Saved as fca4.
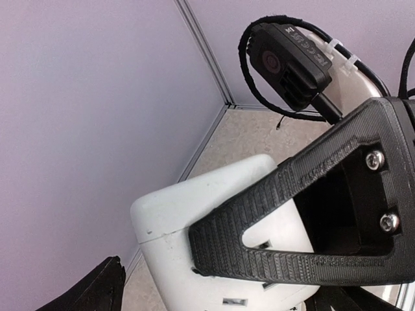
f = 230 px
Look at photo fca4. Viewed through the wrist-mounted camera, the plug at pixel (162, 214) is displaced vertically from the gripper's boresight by 4cm up.
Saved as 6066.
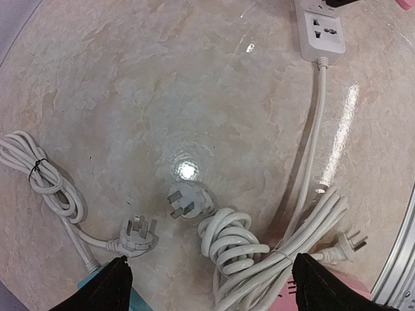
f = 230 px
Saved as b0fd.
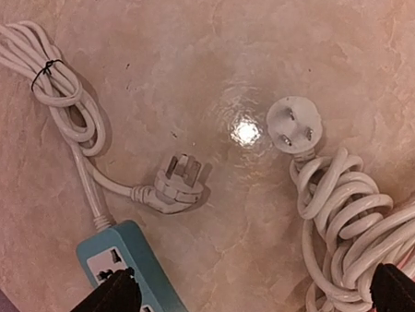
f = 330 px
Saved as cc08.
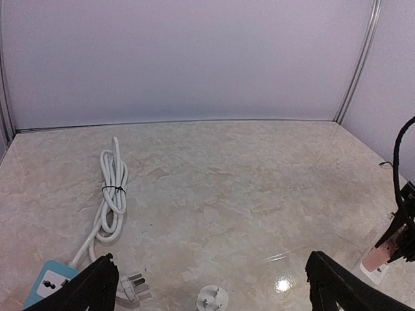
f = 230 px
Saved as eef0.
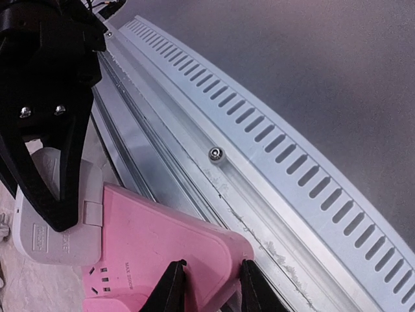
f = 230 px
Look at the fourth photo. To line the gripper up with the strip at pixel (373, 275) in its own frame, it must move 18cm down.
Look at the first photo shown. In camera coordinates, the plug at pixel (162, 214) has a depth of 7cm.
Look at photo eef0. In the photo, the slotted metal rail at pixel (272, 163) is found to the right of the gripper.
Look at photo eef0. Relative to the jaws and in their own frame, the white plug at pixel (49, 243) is 9cm left, 0cm up and 0cm forward.
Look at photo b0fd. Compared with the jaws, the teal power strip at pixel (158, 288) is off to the left.
